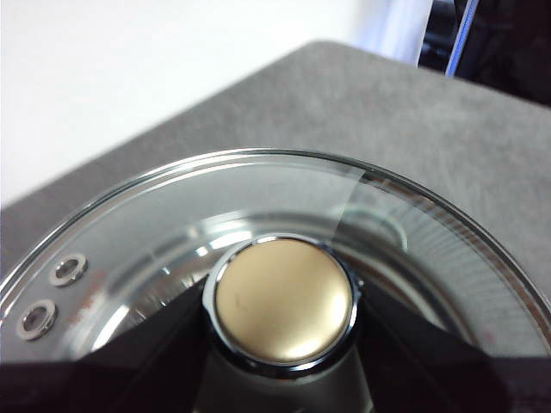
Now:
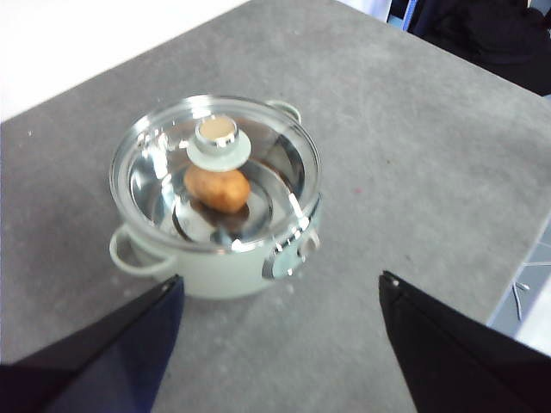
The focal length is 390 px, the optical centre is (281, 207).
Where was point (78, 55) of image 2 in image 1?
[47, 145]
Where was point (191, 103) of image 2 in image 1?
[212, 225]
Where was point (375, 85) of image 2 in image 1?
[460, 156]
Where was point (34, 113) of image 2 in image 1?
out of view
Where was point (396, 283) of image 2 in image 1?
on the gripper
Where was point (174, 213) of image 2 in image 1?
out of view
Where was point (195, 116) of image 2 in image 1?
[220, 249]
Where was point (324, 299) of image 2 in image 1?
out of view
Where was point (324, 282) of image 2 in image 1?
out of view
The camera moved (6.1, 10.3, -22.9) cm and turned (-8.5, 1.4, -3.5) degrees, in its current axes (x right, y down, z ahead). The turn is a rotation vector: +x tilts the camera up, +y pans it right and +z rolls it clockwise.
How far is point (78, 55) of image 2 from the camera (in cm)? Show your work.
Match in image 1: (47, 145)
Lens distortion: small
Corrected for the turn = (47, 145) rotated by (8.5, -1.4, 3.5) degrees = (31, 67)
Parallax in x = 31 - 78 = -47 px
Pixels from centre = 31 - 281 = -250 px
Depth = (focal length * move right - pixels from centre * move ahead) / parallax = (390 * 6.1 - (-250) * (-22.9)) / (-47) = (2379 - 5725) / (-47) = -3346 / (-47) = 71.2 cm
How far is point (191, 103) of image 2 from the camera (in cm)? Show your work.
Match in image 1: (212, 225)
Lens distortion: small
Corrected for the turn = (212, 225) rotated by (8.5, -1.4, 3.5) degrees = (203, 162)
Parallax in y = 162 - 103 = 59 px
Pixels from centre = 162 - 207 = -45 px
Depth = (focal length * move down - pixels from centre * move ahead) / parallax = (390 * 10.3 - (-45) * (-22.9)) / 59 = (4017 - 1030.5) / 59 = 2986.5 / 59 = 50.6 cm
